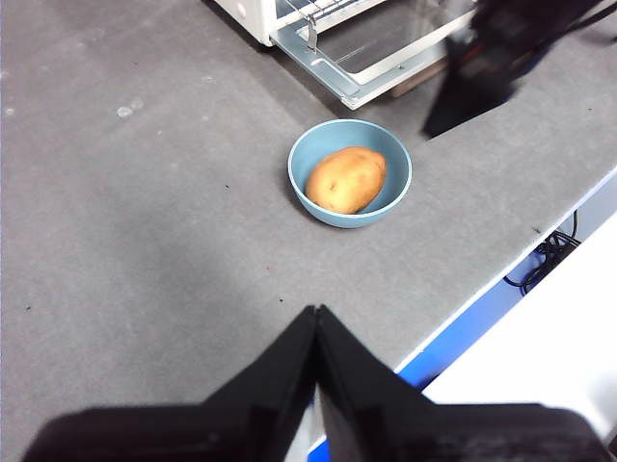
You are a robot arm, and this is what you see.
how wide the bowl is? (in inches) 4.7 inches
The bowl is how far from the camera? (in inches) 16.3 inches
